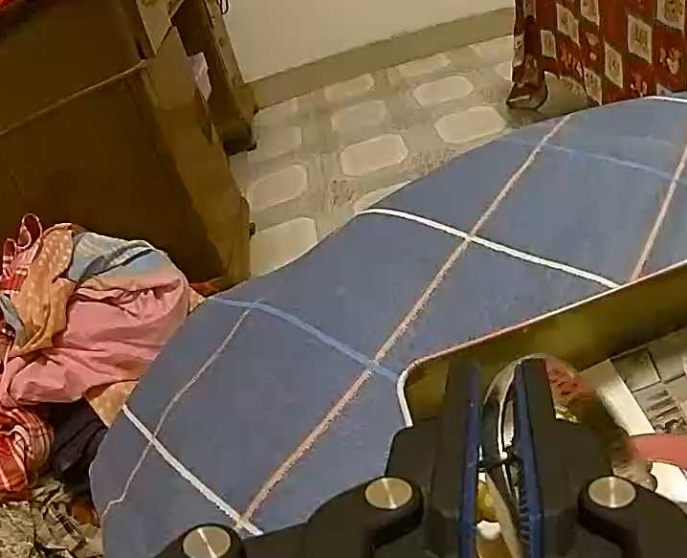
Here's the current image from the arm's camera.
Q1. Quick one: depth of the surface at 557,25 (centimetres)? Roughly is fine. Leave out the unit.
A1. 122

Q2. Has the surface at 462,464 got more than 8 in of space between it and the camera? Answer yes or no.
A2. No.

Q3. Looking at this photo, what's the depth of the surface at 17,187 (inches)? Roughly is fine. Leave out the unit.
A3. 42

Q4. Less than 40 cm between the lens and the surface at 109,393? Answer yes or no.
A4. No.

